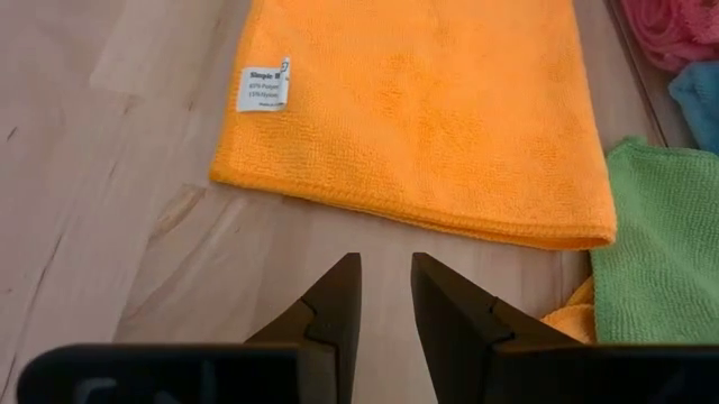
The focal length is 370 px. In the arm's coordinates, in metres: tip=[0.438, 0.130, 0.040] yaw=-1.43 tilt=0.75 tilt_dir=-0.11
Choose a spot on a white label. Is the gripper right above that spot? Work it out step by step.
White label: pixel (262, 86)
Going straight down, the gripper lands at: (355, 287)
Gap right in the picture ≈ -0.046 m
Gap up in the picture ≈ 0.085 m
Picture right, in the arm's axes = (cos(yaw), sin(yaw)) = (cos(-1.43), sin(-1.43)) = (0.140, -0.990)
Picture up, in the arm's axes = (-sin(yaw), cos(yaw)) = (0.990, 0.140)
Move = gap right × picture right + gap up × picture up = -0.046 × (0.140, -0.990) + 0.085 × (0.990, 0.140) = (0.078, 0.057) m
New position = tip + move = (0.438, 0.130) + (0.078, 0.057) = (0.516, 0.187) m
Length of the move = √(0.078² + 0.057²) = 0.097 m
Lined up (within 0.02 m)? 0.097 ≥ 0.02, so no
